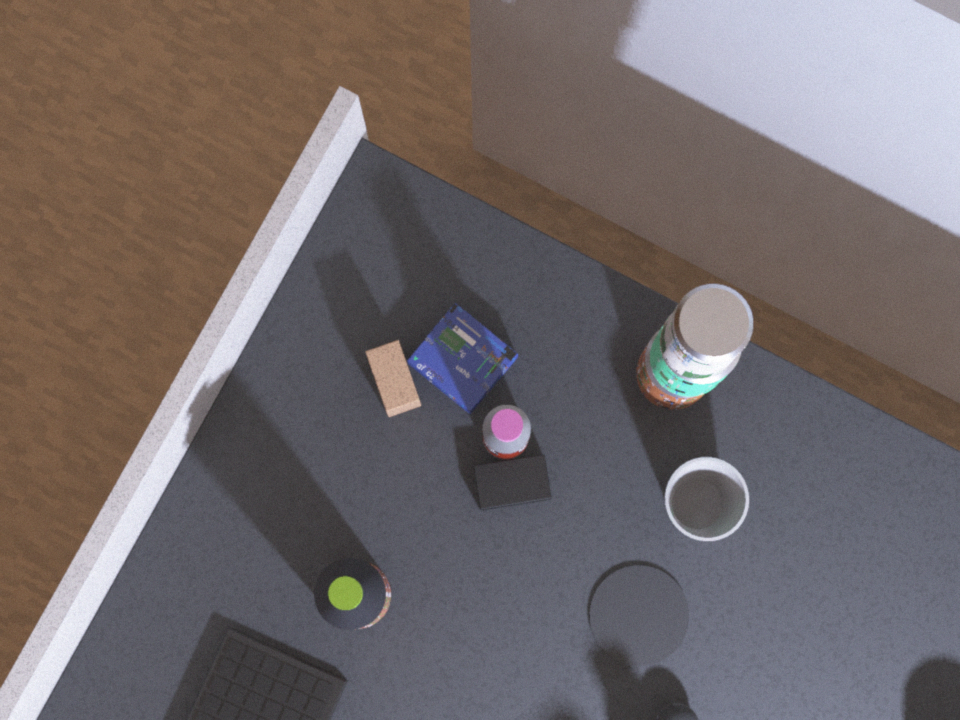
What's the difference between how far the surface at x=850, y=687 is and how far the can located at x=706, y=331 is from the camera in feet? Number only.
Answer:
1.0
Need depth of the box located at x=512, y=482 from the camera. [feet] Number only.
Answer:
6.0
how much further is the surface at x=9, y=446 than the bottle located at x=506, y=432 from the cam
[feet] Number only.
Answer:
3.5
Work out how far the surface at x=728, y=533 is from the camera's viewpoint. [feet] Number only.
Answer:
5.8
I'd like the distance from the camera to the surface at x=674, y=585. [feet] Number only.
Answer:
6.0
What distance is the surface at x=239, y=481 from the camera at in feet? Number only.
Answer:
6.1
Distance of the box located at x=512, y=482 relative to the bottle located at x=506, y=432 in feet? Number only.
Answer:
0.3
